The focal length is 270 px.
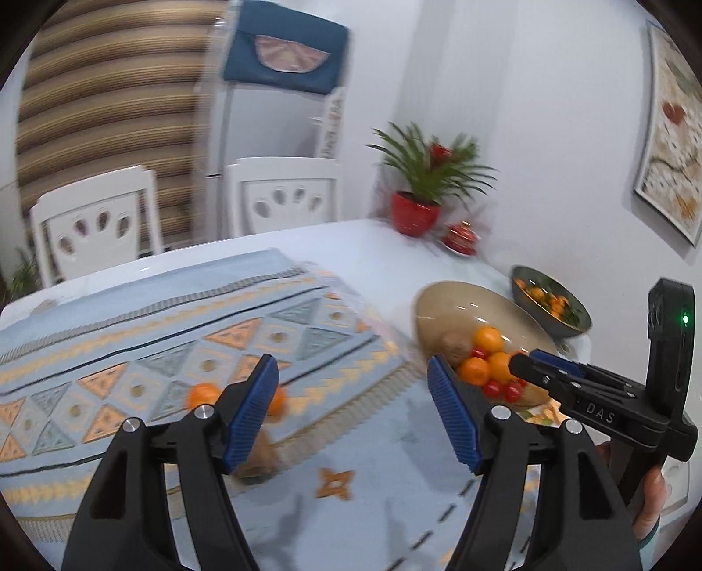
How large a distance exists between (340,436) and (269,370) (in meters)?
0.197

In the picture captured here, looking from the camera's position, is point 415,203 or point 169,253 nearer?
point 169,253

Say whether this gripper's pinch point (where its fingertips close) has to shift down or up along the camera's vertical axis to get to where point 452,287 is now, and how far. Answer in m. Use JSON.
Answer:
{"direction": "up", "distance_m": 0.040}

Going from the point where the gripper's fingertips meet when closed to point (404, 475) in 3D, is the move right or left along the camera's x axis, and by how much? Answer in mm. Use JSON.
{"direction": "right", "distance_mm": 55}

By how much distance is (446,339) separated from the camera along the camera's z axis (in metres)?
0.373

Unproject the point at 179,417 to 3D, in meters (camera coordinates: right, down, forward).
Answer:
(-0.184, 0.135, 0.224)

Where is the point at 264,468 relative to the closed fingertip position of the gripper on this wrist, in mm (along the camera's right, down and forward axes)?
(-75, 118, 57)

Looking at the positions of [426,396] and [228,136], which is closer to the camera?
[426,396]

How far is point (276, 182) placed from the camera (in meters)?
0.689

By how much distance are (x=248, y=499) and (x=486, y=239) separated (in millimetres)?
865

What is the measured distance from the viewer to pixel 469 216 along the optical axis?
79.6 centimetres

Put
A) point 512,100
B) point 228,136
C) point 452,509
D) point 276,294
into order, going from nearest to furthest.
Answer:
1. point 452,509
2. point 276,294
3. point 512,100
4. point 228,136

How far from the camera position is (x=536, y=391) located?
0.326m

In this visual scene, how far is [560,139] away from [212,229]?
4.440 ft

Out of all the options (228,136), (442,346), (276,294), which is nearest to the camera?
(442,346)

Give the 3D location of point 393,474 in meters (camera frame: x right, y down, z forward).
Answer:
(0.043, 0.188, 0.229)

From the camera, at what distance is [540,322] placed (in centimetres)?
48.9

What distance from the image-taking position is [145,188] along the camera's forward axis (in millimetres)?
486

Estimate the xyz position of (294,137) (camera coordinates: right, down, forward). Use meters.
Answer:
(-0.260, -0.691, 1.067)

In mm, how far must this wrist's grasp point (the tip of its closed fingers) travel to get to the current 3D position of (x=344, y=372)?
213

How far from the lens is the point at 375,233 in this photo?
776 mm

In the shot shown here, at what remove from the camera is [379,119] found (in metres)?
0.717

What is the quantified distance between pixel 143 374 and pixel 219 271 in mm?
252

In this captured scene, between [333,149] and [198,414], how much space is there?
0.999 m

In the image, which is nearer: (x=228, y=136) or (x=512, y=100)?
(x=512, y=100)

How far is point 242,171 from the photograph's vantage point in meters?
0.605

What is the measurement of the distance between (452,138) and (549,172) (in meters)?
0.342
